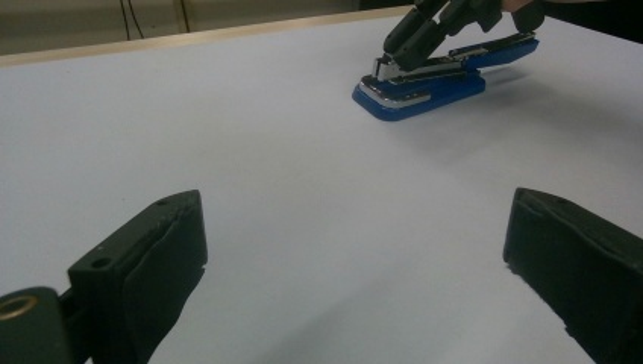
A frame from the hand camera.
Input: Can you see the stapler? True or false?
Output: true
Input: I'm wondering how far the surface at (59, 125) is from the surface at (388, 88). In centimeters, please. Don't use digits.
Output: twenty-six centimetres
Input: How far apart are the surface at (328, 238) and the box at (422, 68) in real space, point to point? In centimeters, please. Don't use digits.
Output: not in this picture
